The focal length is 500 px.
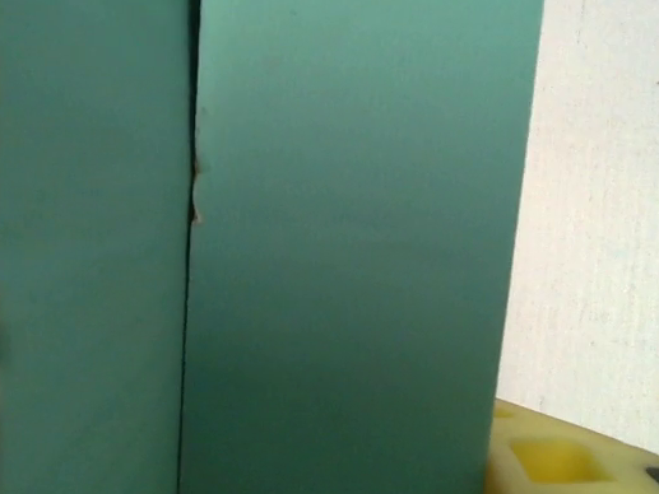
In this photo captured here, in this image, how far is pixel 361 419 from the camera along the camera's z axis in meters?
0.071

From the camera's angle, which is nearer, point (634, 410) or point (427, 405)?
point (427, 405)

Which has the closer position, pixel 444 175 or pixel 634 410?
pixel 444 175

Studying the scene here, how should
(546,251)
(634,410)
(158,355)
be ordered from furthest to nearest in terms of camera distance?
(546,251) → (634,410) → (158,355)

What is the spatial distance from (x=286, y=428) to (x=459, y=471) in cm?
2.4

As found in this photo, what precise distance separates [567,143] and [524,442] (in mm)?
168

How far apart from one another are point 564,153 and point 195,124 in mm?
184

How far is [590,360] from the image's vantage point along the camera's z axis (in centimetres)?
18.9

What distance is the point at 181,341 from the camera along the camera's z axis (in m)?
0.070

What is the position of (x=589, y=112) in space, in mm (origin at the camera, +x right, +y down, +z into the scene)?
(106, -55, 205)

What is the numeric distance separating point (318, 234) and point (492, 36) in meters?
0.034

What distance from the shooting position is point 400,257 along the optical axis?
0.068 meters

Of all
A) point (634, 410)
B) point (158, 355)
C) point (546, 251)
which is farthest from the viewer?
point (546, 251)

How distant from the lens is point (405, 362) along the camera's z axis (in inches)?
2.74

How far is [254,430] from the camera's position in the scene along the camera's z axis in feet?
0.237

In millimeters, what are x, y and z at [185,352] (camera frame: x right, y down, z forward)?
(-20, 15, 70)

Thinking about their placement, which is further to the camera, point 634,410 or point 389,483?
point 634,410

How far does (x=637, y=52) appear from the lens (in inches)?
7.82

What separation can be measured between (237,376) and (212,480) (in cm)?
1.6

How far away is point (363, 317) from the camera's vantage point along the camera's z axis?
0.069 meters

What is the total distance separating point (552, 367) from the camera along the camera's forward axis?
19.6cm

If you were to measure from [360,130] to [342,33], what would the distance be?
13mm

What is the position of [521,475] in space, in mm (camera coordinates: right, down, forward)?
(24, 28, 64)
